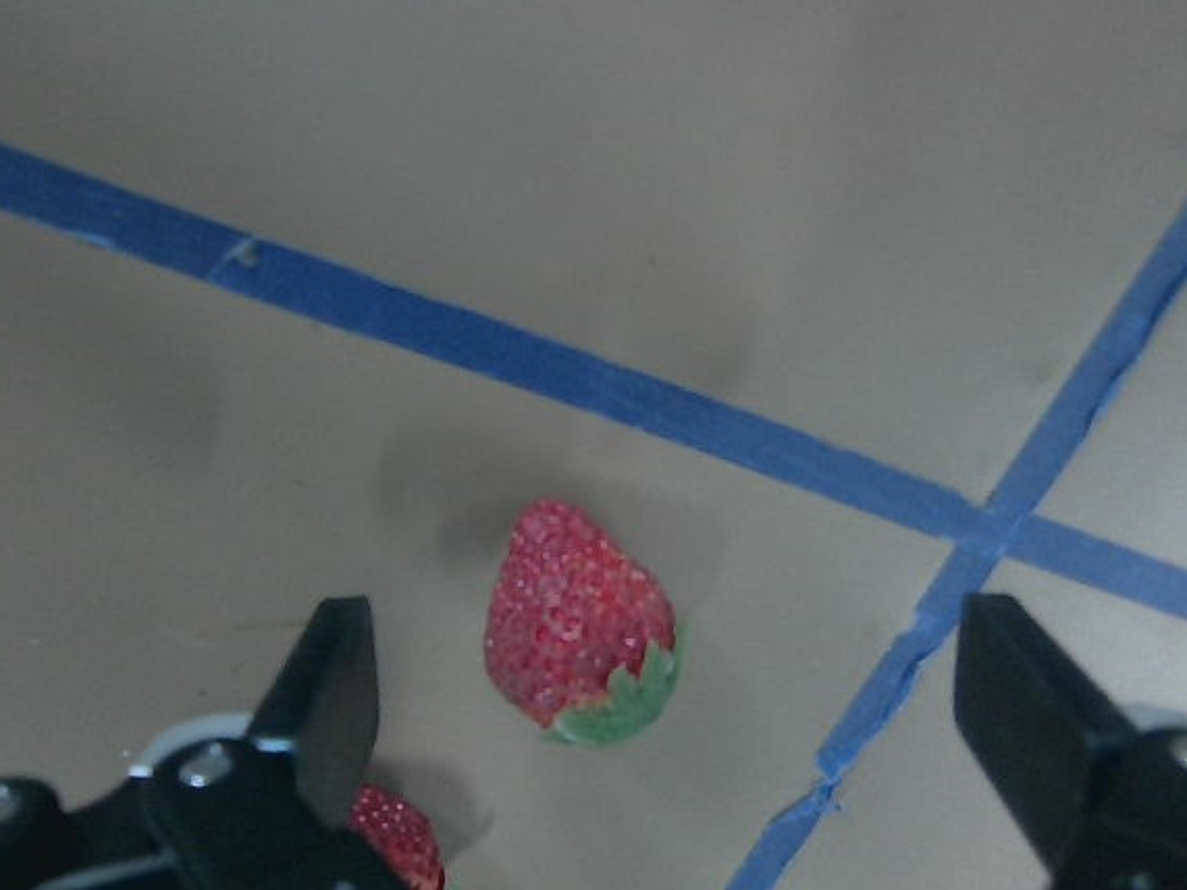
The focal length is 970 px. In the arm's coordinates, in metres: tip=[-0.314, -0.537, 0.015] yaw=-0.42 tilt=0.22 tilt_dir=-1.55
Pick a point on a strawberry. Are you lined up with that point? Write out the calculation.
Strawberry: pixel (578, 641)
Going straight down, the gripper lands at: (661, 626)
Error right in the image ≈ -0.014 m
Error up in the image ≈ 0.006 m
Image right, in the arm's axes = (cos(yaw), sin(yaw)) = (cos(-0.42), sin(-0.42)) = (0.913, -0.408)
Image up, in the arm's axes = (-sin(yaw), cos(yaw)) = (0.408, 0.913)
Move = error right · image right + error up · image up = -0.014 · (0.913, -0.408) + 0.006 · (0.408, 0.913) = (-0.010, 0.011) m
New position = tip + move = (-0.314, -0.537) + (-0.010, 0.011) = (-0.324, -0.526) m
Length of the move = √((-0.010)² + 0.011²) = 0.015 m
Lined up (within 0.02 m)? 0.015 < 0.02, so yes
